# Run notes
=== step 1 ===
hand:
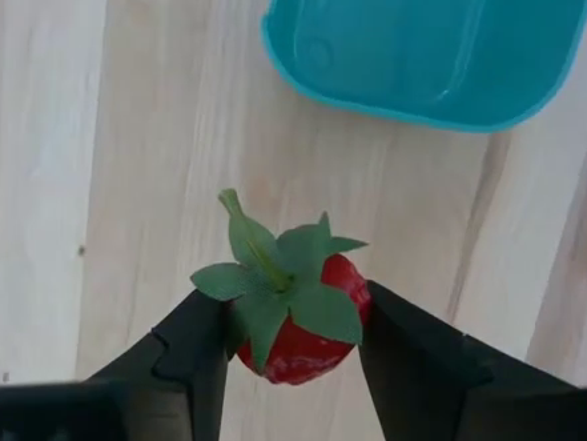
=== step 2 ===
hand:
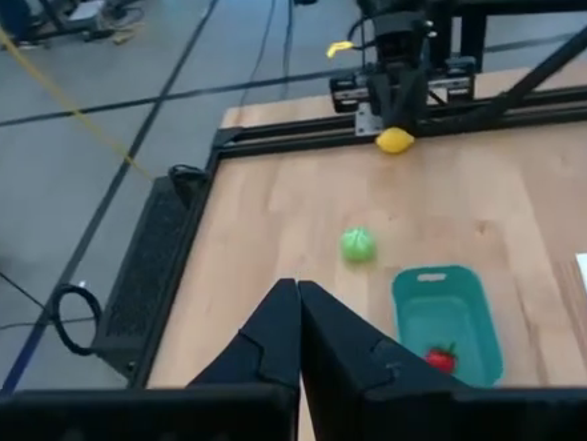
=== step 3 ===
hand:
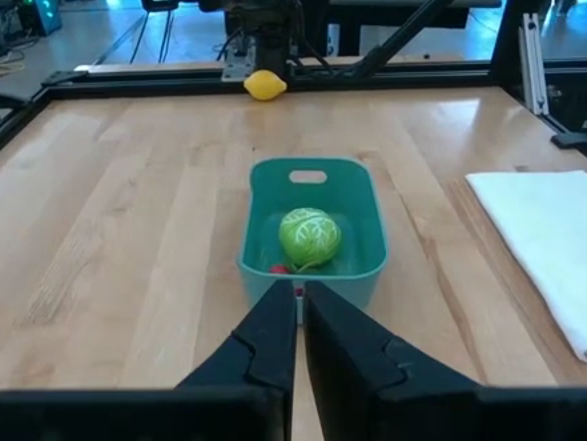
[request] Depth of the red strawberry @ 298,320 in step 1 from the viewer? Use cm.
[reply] Close to 8.0 centimeters.
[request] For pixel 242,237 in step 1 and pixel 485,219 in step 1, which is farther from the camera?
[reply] Pixel 485,219 in step 1 is farther.
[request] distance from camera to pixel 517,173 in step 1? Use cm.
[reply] 20.9 centimeters, roughly.
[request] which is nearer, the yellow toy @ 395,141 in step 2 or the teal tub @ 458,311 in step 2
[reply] Looks like the teal tub.
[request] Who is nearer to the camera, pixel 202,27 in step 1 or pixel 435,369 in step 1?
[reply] pixel 435,369 in step 1
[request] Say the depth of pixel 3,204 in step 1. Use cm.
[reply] Somewhere near 19.7 centimeters.
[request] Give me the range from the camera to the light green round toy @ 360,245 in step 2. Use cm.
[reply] About 61.2 centimeters.
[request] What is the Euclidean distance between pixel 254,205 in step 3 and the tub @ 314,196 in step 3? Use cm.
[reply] Close to 6.0 centimeters.
